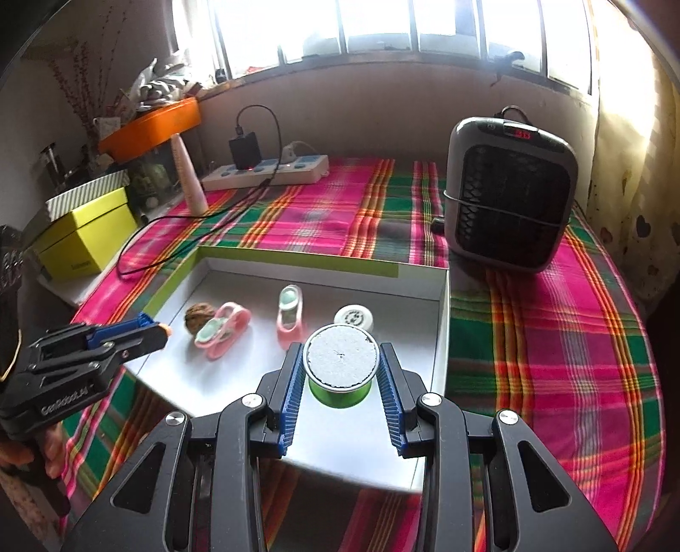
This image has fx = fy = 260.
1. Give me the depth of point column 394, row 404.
About 0.079 m.
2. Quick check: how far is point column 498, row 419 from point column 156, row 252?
About 0.425 m.
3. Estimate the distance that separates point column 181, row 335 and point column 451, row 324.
About 0.233 m.
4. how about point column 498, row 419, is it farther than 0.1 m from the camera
No.
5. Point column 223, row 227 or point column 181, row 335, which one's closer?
Point column 181, row 335.
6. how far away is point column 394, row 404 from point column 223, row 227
About 0.335 m.
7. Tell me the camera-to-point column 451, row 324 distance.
About 0.186 m.
